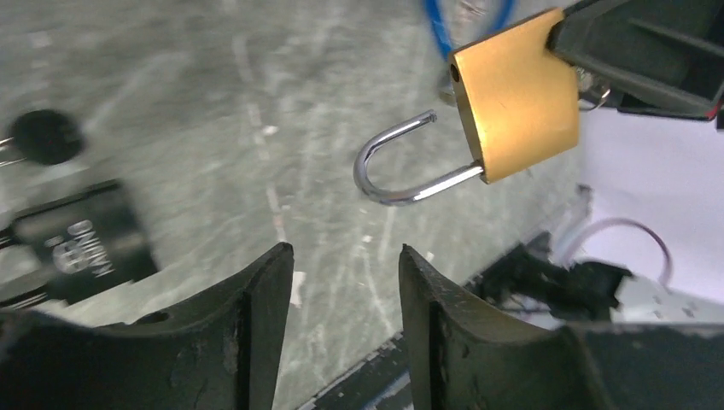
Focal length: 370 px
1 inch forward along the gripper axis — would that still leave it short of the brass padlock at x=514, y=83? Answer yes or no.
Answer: Yes
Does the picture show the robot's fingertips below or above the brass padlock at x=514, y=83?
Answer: Below
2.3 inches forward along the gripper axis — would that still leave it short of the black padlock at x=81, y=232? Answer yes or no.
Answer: No
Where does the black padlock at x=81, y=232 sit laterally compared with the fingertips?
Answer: 5.3 inches to the left
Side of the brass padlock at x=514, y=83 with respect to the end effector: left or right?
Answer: Right
